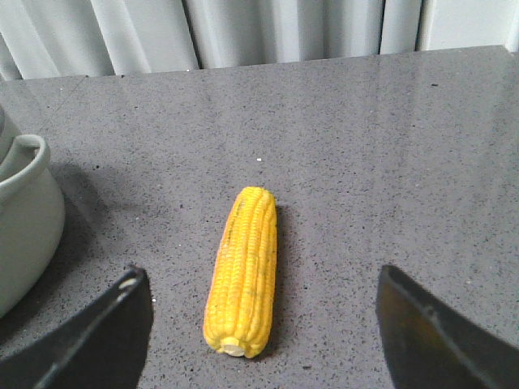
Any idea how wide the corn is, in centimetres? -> Around 4.9 cm
